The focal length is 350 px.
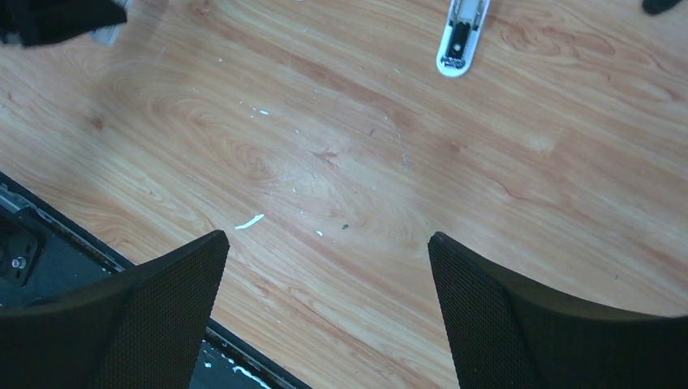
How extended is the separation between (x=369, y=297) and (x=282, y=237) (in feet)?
0.32

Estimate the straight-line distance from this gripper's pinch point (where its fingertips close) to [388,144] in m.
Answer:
0.17

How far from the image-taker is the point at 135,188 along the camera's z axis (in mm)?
371

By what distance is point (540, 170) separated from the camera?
10.93 inches

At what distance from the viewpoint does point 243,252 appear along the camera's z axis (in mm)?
344

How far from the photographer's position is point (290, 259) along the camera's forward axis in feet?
1.09

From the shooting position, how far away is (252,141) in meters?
0.34

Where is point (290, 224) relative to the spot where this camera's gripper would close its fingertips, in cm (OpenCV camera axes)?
(-4.2, 1.0, 18.2)

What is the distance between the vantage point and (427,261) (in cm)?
30.2

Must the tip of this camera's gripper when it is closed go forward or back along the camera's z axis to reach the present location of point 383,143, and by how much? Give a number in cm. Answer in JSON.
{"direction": "forward", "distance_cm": 15.7}

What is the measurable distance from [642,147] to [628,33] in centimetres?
8.6

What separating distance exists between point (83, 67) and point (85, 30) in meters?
0.13

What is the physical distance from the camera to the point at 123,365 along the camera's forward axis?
0.262 feet

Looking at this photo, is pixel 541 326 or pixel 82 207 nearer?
pixel 541 326

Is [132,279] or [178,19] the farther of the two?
[178,19]

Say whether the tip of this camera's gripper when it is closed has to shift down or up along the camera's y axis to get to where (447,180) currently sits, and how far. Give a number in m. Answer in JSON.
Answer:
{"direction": "up", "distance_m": 0.030}

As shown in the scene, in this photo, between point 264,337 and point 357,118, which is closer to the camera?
point 357,118

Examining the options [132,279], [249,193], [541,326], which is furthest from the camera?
[249,193]

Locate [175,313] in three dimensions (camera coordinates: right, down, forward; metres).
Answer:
(-0.050, 0.036, 0.105)

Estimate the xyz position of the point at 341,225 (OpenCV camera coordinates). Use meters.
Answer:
(0.001, 0.030, 0.319)

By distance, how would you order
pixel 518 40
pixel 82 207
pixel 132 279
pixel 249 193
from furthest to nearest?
pixel 82 207
pixel 249 193
pixel 518 40
pixel 132 279

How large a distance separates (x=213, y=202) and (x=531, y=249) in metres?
0.29

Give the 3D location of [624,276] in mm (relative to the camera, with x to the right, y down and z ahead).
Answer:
(219, 65, 267)

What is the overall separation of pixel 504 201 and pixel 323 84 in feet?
0.61

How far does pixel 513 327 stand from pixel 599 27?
28.9cm

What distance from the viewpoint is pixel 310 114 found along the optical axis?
12.63 inches

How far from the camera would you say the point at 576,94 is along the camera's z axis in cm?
26.9
